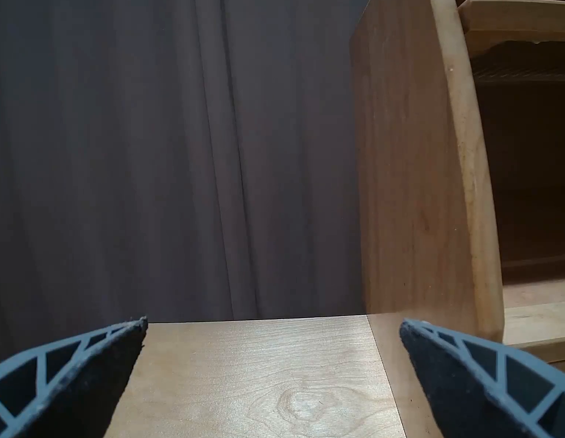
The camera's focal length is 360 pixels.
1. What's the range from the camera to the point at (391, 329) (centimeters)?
The point at (391, 329) sits about 34.2 cm away.
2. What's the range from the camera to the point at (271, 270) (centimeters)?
The point at (271, 270) sits about 108.7 cm away.
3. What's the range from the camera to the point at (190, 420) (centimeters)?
The point at (190, 420) sits about 34.6 cm away.
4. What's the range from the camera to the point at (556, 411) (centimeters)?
The point at (556, 411) sits about 6.1 cm away.
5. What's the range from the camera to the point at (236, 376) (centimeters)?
The point at (236, 376) sits about 40.8 cm away.
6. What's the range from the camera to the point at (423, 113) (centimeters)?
The point at (423, 113) sits about 21.3 cm away.
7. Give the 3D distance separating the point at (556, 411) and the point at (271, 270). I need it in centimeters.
Roughly 103.7 cm in a straight line.
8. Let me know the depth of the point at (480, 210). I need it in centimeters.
Depth: 16.5 cm.
